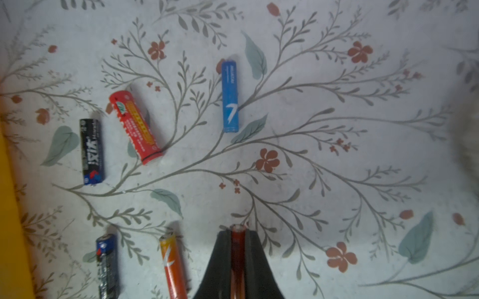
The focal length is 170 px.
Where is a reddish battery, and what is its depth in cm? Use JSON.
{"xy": [237, 255], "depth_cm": 8.2}
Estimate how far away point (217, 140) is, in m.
0.116
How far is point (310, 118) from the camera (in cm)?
11.2
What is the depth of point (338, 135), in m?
0.111
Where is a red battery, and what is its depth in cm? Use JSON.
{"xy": [136, 126], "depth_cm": 10.7}
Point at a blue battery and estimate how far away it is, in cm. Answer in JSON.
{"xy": [229, 97], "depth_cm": 10.7}
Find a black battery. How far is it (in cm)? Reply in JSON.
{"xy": [90, 151], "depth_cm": 11.3}
